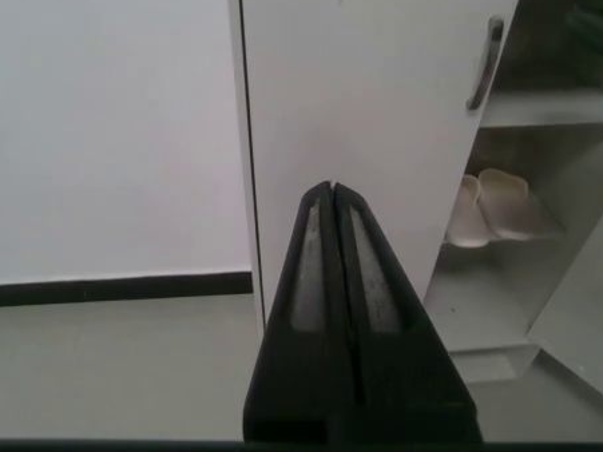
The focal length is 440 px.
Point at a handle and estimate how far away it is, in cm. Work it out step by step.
Position in the image: (495, 22)
Endpoints: (475, 108), (499, 17)
Apparent span = sqrt((499 - 475)**2 + (108 - 17)**2) = 94 px
Real span ~ 9.0 cm
Distance from the camera = focal length * real span / apparent span = 440 * 9.0 / 94 = 42.1 cm
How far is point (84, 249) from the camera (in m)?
0.925
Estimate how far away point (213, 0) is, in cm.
63.3
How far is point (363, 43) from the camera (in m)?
0.403
